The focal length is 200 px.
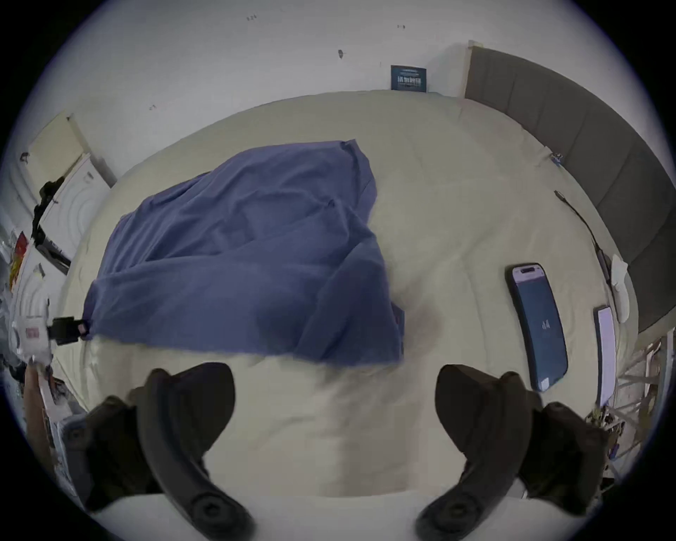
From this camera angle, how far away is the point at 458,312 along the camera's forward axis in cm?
17.0

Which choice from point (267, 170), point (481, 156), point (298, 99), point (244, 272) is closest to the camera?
point (244, 272)

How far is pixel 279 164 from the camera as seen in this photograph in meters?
0.235

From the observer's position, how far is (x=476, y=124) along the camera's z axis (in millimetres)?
352

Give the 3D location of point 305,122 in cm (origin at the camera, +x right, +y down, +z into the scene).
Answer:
(-8.2, -36.8, 40.5)

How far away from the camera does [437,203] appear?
233 mm

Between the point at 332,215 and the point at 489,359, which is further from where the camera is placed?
the point at 332,215

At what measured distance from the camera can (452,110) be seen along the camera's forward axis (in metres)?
0.413

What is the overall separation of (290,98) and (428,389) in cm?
103.8

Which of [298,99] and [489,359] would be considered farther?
[298,99]

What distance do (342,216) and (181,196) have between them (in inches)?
12.31

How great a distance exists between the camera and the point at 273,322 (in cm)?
17.8

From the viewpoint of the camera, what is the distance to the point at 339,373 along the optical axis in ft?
0.513

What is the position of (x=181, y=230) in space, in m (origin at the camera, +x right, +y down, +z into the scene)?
(-0.239, -0.062, 0.241)

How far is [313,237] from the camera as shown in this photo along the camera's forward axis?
0.694 feet

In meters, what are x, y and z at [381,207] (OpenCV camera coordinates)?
(0.053, -0.078, 0.236)

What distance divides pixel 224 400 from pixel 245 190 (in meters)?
0.256

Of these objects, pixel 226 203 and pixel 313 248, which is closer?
pixel 313 248

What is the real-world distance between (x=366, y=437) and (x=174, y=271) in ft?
0.959

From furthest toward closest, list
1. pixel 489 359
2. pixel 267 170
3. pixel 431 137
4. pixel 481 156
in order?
1. pixel 431 137
2. pixel 481 156
3. pixel 267 170
4. pixel 489 359

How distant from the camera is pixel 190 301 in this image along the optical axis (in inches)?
7.62

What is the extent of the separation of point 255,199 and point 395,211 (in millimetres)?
181

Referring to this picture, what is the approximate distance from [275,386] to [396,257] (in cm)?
17.2
